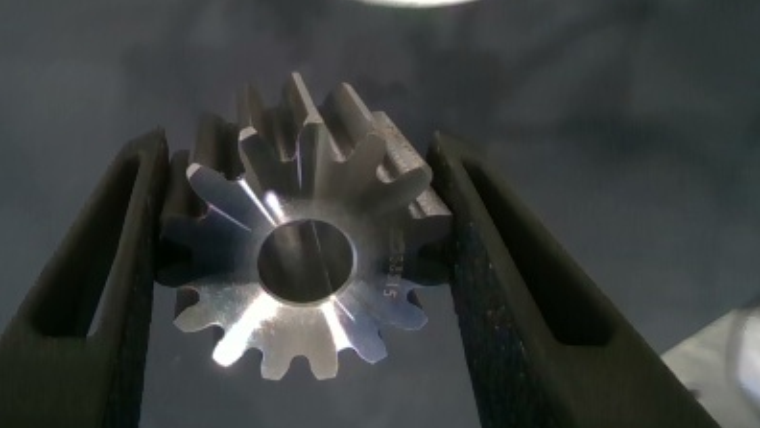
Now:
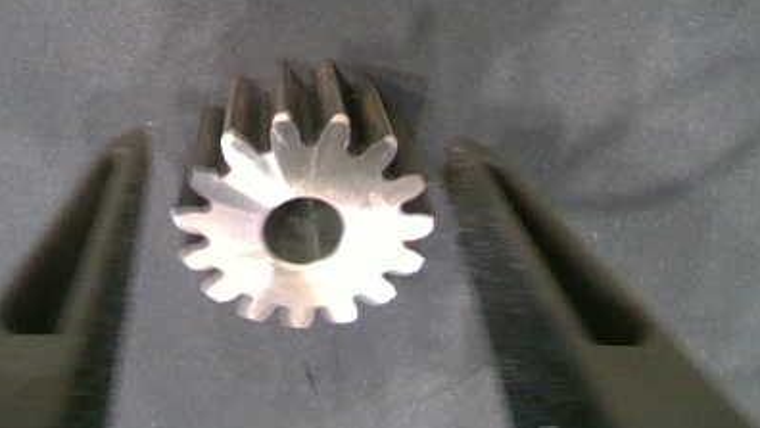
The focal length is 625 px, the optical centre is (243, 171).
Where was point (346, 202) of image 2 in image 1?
moved
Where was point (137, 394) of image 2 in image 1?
hidden
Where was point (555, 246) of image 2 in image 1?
on the gripper
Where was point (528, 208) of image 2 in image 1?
on the gripper
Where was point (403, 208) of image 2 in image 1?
moved
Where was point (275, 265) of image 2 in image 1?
moved
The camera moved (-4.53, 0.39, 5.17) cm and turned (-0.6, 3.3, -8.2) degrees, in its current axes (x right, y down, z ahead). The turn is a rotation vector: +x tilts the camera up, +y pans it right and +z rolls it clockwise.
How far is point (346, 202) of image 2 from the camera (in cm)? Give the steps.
Match in image 1: it moved, so can't triangulate
Estimated depth ≈ 11.9 cm
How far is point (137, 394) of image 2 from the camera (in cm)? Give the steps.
Match in image 1: hidden, so can't triangulate
Estimated depth ≈ 19.2 cm
